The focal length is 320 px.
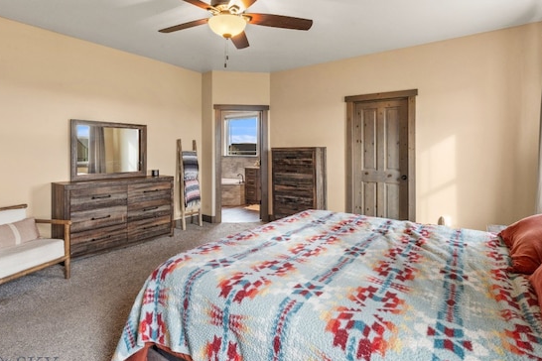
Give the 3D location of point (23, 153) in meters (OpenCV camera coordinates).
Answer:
(-2.78, -0.31, 3.44)

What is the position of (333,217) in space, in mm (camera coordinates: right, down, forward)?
(533, 323, 2799)

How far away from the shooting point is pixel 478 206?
159 inches

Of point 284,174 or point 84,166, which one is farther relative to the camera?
point 284,174

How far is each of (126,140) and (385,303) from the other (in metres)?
4.25

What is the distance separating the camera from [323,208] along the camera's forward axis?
495 cm

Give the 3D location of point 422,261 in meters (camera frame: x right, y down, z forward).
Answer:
(0.80, 0.43, 1.73)

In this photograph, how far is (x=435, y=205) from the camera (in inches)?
169

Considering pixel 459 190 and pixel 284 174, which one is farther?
pixel 284 174

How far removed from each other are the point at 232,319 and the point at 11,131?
3.55 m

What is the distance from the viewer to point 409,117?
14.5 ft

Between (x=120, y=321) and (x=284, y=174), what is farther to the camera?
(x=284, y=174)

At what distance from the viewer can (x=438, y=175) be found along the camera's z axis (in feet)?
14.0

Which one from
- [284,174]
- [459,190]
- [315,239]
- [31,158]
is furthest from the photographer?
[284,174]

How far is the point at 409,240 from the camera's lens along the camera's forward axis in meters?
2.13

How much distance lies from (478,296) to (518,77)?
357 centimetres

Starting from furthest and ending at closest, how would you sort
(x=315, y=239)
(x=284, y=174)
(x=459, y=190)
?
1. (x=284, y=174)
2. (x=459, y=190)
3. (x=315, y=239)

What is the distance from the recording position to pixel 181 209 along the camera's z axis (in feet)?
17.5

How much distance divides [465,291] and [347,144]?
372cm

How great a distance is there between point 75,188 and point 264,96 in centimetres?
336

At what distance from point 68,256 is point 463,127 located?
4.72m

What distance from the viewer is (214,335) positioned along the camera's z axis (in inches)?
51.4

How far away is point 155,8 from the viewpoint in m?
3.17
